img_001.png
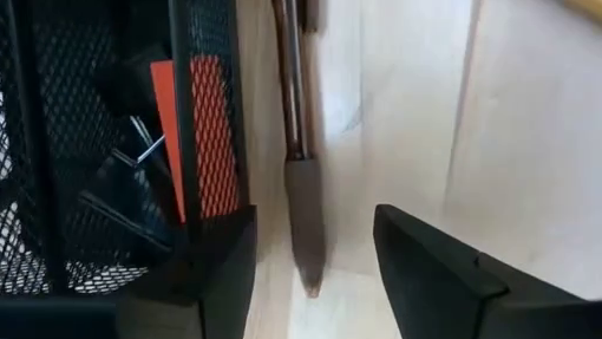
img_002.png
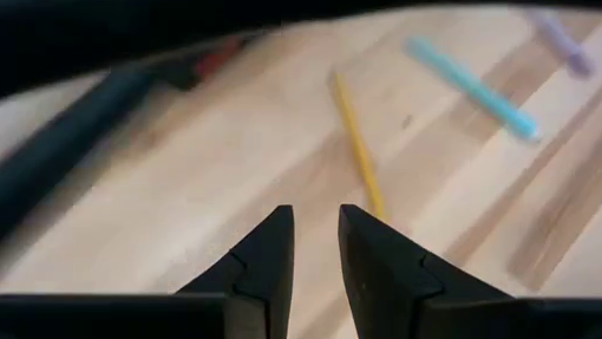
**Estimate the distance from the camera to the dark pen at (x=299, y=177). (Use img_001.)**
Roughly 11.9 cm from the viewpoint.

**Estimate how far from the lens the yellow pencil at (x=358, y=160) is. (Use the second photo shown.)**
Close to 30.5 cm.

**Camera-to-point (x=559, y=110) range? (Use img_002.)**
Close to 32.9 cm.

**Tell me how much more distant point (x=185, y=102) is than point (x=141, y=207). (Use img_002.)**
Depth difference is 4.7 cm.

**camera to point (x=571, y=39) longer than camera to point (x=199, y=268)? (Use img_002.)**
yes

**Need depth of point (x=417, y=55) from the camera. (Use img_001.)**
I'd say 10.7 cm.

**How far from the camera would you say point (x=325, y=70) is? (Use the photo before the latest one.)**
Point (x=325, y=70) sits about 11.6 cm away.

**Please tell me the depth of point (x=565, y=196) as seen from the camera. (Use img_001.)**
It's roughly 10.3 cm from the lens.

